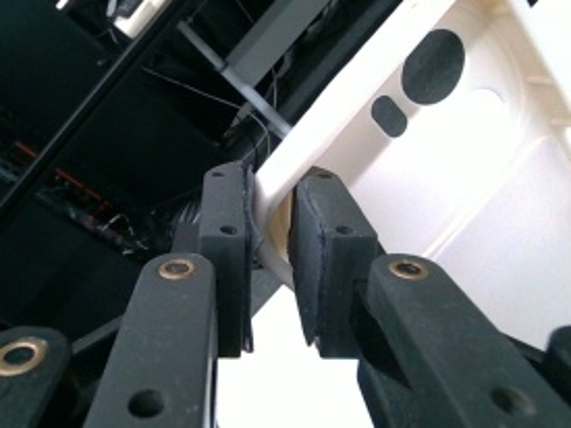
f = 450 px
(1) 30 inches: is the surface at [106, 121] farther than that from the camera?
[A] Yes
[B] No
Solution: A
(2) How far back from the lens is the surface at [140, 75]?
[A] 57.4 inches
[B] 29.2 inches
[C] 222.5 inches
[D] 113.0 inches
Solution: A
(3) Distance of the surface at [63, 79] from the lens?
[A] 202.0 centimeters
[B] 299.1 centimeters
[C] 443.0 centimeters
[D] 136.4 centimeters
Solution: D
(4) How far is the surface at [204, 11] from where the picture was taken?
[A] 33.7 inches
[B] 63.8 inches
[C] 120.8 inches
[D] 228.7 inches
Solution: B
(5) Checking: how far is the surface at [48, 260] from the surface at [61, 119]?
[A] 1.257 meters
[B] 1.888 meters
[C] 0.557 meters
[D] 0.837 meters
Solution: C
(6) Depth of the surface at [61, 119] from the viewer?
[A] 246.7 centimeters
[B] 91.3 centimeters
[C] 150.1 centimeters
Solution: C
